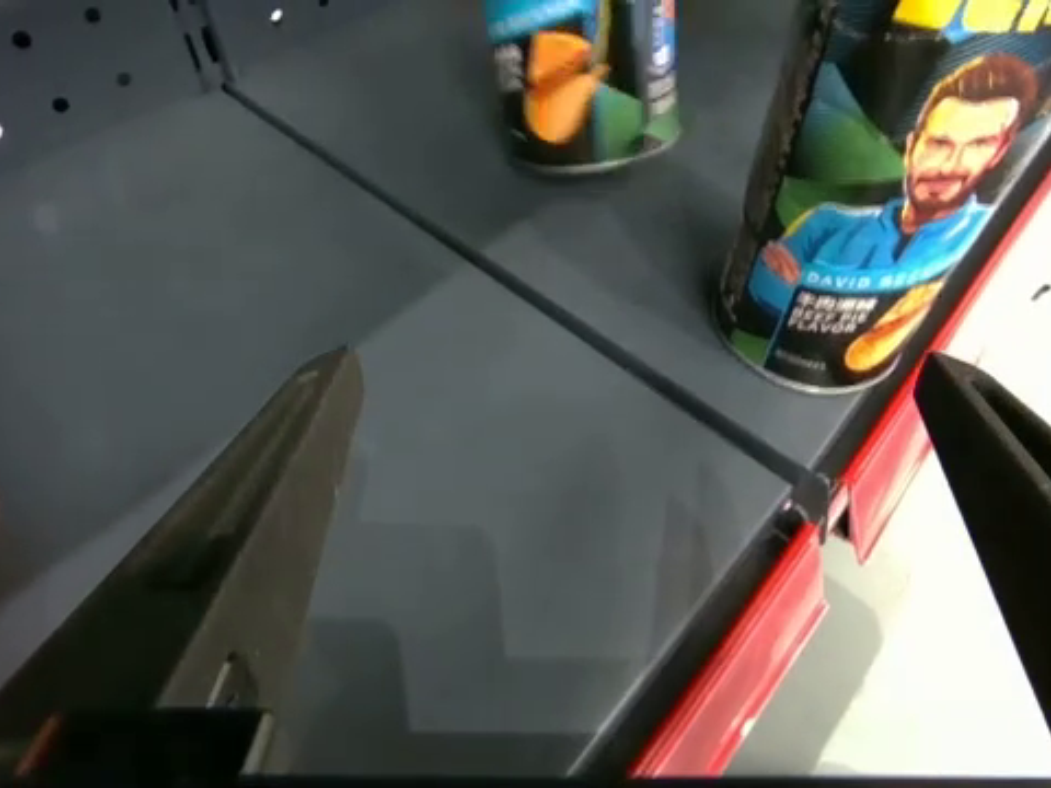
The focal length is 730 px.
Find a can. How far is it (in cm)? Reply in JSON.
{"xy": [583, 51], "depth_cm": 25.3}
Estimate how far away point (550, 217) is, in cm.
27.8
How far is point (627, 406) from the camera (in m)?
0.229
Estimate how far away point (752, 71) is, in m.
0.352
